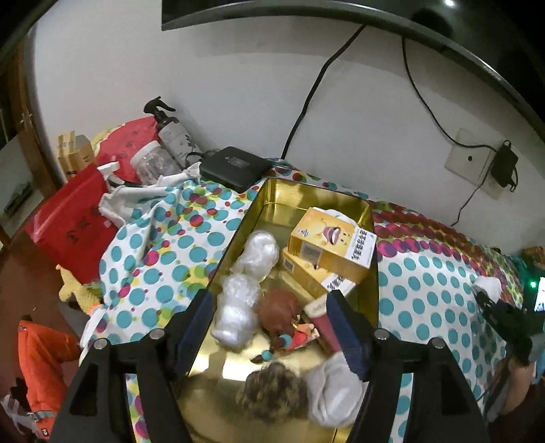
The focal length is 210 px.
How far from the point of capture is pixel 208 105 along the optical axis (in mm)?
361

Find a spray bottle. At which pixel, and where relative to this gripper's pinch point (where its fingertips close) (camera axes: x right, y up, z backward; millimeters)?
[170, 132], offset (-203, 245, -227)

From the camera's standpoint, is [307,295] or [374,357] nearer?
[374,357]

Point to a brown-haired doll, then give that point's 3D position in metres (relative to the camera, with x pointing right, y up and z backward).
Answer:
(280, 311), at (0.010, -0.067, -0.174)

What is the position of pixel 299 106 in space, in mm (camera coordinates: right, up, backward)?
(52, 224, -311)

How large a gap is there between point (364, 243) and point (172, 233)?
0.834 ft

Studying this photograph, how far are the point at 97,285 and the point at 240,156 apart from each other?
375 mm

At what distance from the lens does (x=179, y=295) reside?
0.22 m

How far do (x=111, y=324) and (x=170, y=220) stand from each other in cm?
18.2

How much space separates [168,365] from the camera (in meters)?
0.06

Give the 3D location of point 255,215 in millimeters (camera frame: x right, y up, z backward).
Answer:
(-18, 26, -277)

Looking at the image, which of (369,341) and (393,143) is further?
(393,143)

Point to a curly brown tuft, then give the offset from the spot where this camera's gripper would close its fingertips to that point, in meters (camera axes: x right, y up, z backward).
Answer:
(272, 392), offset (0.003, -0.076, 0.013)

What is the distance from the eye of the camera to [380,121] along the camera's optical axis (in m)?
0.27

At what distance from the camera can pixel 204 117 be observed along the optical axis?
1.260ft

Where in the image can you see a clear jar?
(154, 165)

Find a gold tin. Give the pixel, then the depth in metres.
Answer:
(308,194), 0.295 metres

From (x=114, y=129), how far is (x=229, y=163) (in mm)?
367

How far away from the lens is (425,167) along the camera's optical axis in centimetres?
28.6

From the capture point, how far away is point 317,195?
0.959 ft

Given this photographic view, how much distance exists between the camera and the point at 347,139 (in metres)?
0.32

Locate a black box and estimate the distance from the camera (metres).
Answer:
(234,167), 0.361 metres

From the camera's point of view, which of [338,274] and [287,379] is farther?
[338,274]
